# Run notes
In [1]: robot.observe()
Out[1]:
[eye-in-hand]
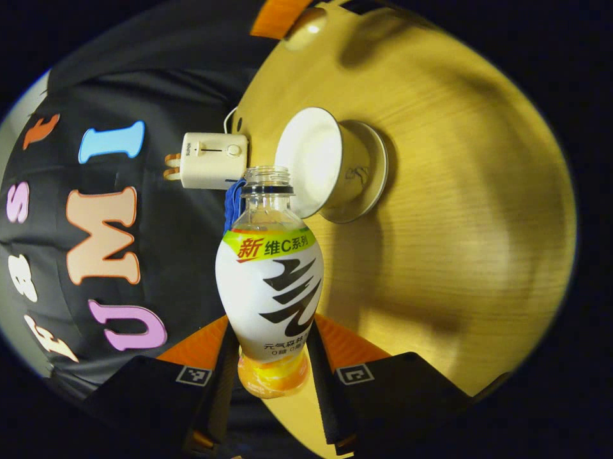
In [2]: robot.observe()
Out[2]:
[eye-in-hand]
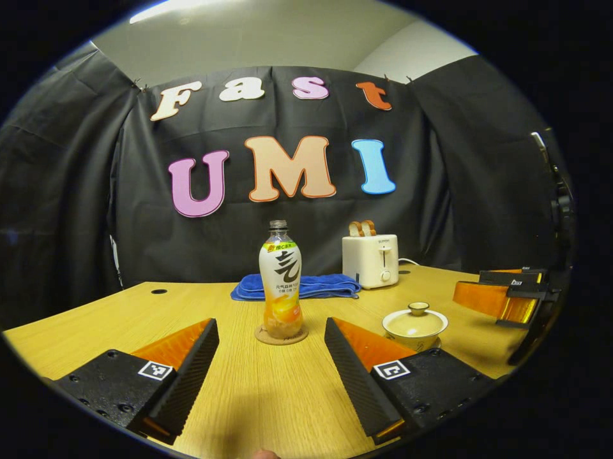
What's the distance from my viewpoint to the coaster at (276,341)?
That's 262 millimetres.
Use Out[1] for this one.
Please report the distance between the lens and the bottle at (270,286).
It's roughly 81 millimetres from the lens.
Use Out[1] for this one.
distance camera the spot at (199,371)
That's 56 millimetres.
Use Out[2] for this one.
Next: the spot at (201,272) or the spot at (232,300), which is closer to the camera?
the spot at (232,300)
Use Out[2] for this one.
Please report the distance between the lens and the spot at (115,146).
542 millimetres from the camera.
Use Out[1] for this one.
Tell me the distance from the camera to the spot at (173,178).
It's about 428 millimetres away.
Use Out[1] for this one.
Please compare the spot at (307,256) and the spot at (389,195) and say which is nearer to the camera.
It's the spot at (307,256).
